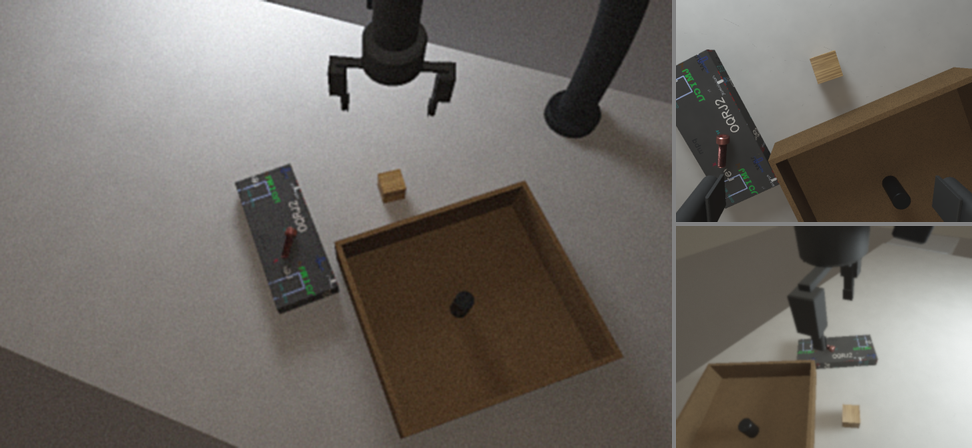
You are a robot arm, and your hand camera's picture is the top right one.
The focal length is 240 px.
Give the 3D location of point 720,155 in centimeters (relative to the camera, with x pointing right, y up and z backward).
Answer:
(-14.9, -6.4, -33.7)

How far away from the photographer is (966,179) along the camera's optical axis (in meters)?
0.417

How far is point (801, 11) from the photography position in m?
0.341

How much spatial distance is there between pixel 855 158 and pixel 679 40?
1.076 ft

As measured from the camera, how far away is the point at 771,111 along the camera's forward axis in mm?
372

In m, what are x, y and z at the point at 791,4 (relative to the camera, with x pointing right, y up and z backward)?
(-0.047, 0.156, -0.337)

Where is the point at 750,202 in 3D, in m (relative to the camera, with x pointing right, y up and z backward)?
(-0.125, -0.153, -0.405)

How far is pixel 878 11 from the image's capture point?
34.8cm

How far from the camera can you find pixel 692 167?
0.385m

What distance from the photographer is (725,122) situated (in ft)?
1.115

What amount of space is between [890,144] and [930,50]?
0.512ft

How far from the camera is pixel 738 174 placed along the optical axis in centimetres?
36.0

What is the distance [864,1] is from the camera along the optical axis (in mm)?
344

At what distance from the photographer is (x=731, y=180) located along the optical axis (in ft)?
1.185
